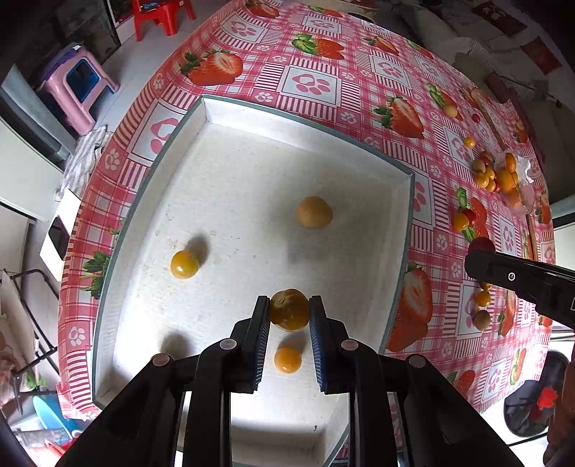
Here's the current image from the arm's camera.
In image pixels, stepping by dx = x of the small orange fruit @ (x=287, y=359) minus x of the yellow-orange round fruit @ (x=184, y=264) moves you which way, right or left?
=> right
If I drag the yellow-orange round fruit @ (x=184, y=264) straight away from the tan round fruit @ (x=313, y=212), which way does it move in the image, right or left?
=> left
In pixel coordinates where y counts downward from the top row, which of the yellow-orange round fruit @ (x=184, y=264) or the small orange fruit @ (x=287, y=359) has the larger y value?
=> the small orange fruit
